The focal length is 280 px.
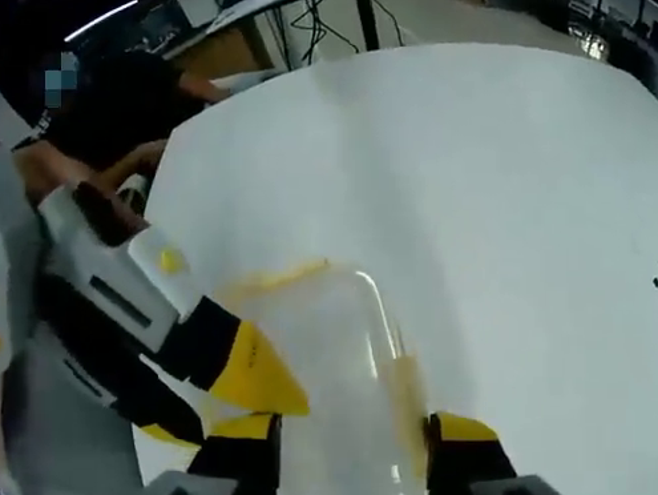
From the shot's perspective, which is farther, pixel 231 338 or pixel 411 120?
pixel 411 120

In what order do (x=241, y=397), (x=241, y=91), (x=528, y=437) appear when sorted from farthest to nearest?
1. (x=241, y=91)
2. (x=528, y=437)
3. (x=241, y=397)

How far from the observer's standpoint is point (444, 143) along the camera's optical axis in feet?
0.862

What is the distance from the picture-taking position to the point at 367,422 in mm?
164

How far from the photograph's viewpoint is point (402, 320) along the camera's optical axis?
0.192 meters

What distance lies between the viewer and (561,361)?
0.142m

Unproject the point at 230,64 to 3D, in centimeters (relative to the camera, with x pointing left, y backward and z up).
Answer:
(62.2, -139.2, 114.7)

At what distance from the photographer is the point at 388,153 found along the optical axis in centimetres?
27.1

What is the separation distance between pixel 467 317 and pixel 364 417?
0.103m

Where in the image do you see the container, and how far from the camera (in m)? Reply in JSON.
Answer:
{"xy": [323, 350], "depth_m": 0.197}

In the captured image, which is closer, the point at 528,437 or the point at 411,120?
the point at 528,437

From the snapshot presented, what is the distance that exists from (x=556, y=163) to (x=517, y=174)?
0.211 feet

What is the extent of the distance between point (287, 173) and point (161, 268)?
0.232 meters

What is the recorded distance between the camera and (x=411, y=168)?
255 mm

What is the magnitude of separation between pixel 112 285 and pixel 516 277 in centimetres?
24.2

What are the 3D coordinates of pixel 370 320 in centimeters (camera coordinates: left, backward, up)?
(-3.0, -19.8, -5.3)

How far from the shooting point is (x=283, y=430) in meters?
0.175

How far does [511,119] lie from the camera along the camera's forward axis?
0.863 feet
